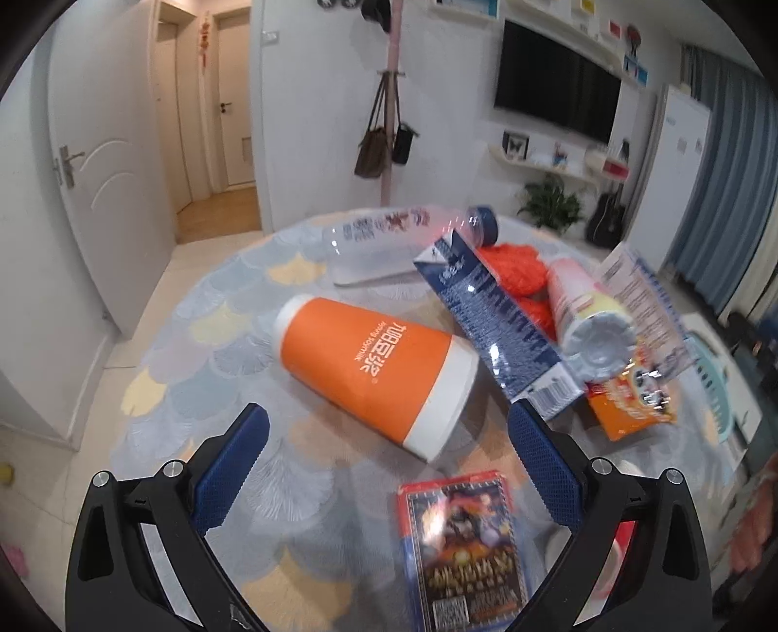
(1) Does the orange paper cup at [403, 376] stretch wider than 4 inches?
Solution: no
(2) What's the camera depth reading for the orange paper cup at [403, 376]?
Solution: 5.9 inches
